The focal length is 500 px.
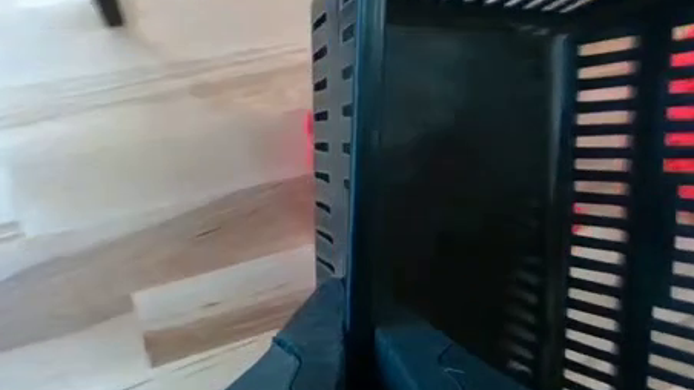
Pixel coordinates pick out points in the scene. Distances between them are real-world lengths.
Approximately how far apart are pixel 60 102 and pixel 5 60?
0.127 feet

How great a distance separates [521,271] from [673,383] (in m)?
0.062

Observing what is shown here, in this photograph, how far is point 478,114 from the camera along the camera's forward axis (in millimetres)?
197

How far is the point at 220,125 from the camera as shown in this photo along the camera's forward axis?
1.030ft

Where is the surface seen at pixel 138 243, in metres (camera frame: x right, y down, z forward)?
(-0.124, 0.029, 0.286)

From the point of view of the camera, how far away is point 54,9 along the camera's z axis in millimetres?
293

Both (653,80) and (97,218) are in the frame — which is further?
(97,218)

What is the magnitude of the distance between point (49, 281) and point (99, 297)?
2.8 centimetres

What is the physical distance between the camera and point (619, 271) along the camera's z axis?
0.648 feet

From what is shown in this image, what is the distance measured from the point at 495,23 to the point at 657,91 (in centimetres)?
6.3

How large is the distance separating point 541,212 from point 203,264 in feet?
0.629

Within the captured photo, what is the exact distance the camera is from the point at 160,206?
0.964ft

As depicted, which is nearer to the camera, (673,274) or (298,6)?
(673,274)

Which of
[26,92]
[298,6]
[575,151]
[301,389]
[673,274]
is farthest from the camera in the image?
[298,6]

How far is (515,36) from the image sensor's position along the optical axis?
202 mm

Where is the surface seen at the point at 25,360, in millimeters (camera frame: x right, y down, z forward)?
(-178, 91, 257)

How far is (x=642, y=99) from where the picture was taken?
0.193 metres

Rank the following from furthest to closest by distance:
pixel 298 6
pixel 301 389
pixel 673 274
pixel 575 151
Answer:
1. pixel 298 6
2. pixel 575 151
3. pixel 673 274
4. pixel 301 389

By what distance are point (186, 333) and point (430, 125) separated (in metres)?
0.192

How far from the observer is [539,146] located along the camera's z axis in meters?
0.206

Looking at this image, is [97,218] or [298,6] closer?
[97,218]

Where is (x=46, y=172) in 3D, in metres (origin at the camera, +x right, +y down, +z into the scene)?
(-0.175, -0.013, 0.277)

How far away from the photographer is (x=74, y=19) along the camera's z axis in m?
0.296
